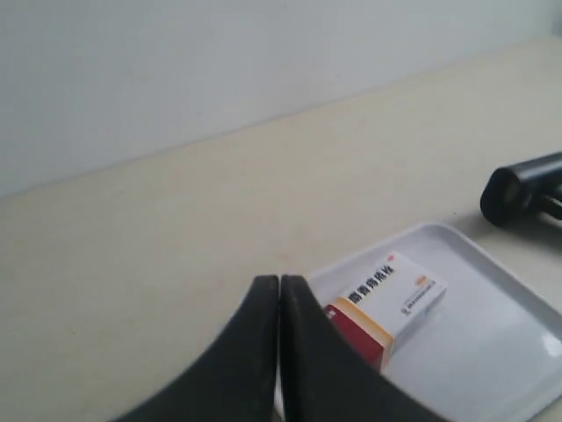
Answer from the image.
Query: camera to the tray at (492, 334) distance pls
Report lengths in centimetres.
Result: Somewhere near 37.5 cm.
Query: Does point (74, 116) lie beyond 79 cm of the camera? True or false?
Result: false
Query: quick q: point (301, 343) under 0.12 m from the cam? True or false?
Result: true
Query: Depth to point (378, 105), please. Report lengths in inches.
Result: Its depth is about 28.9 in.
